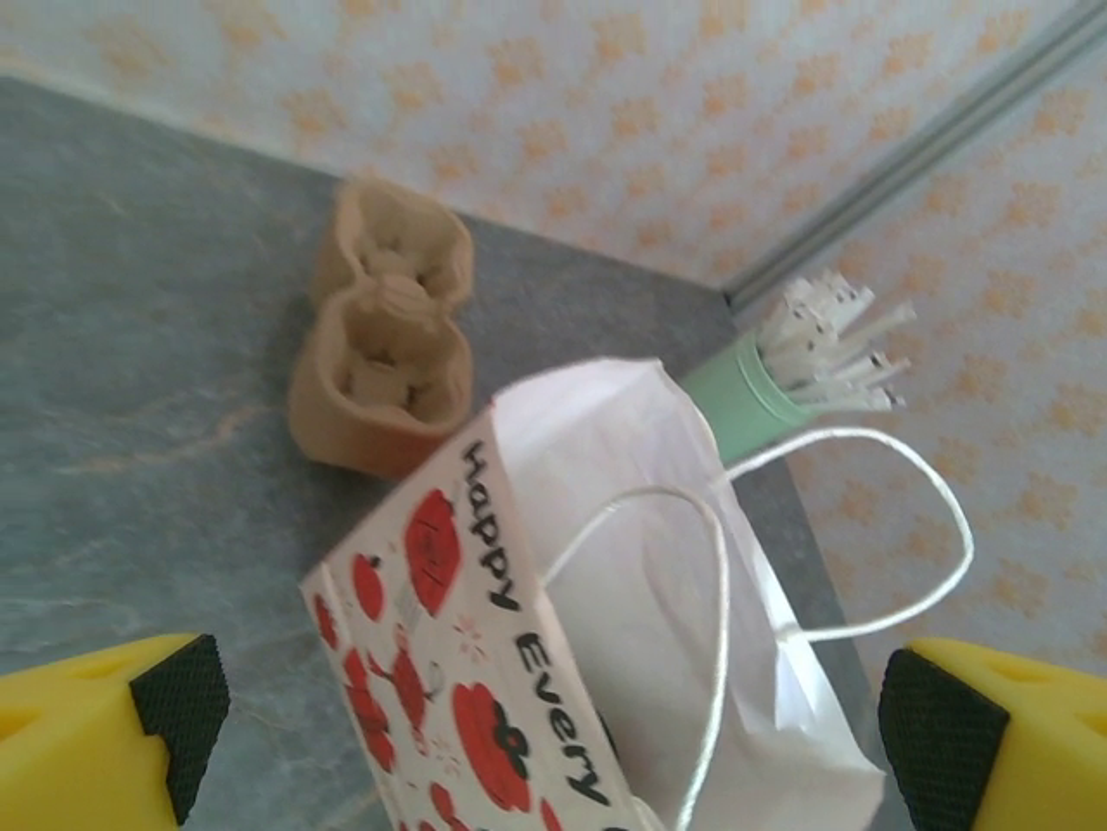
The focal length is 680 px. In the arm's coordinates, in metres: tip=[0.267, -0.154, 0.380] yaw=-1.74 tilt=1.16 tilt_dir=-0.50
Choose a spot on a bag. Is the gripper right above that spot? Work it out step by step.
Bag: pixel (678, 653)
Going straight down, the gripper lands at: (132, 820)
Gap right in the picture ≈ 0.214 m
Gap up in the picture ≈ 0.076 m
Picture right, in the arm's axes = (cos(yaw), sin(yaw)) = (cos(-1.74), sin(-1.74)) = (-0.168, -0.986)
Picture up, in the arm's axes = (-sin(yaw), cos(yaw)) = (0.986, -0.168)
Move = gap right × picture right + gap up × picture up = 0.214 × (-0.168, -0.986) + 0.076 × (0.986, -0.168) = (0.039, -0.224) m
Goal = tip + move = (0.267, -0.154) + (0.039, -0.224) = (0.306, -0.378) m
Length of the move = √(0.039² + (-0.224)²) = 0.227 m
Lined up (within 0.02 m)? 0.227 ≥ 0.02, so no
